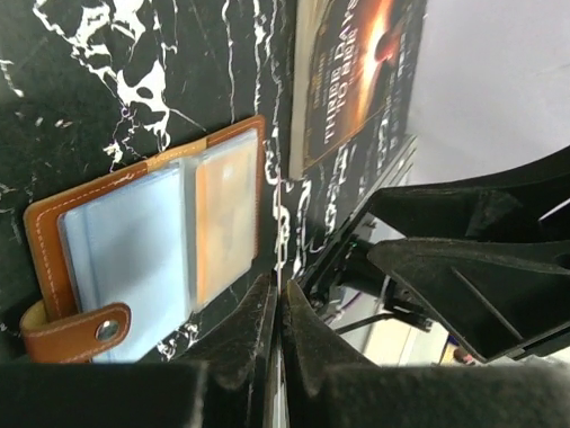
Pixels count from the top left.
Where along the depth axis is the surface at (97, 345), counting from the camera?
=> 173 mm
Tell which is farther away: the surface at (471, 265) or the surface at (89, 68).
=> the surface at (471, 265)
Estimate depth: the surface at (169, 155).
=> 209 mm
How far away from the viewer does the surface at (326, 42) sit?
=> 307 mm
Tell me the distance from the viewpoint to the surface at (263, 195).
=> 314 mm
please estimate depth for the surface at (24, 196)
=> 153 mm
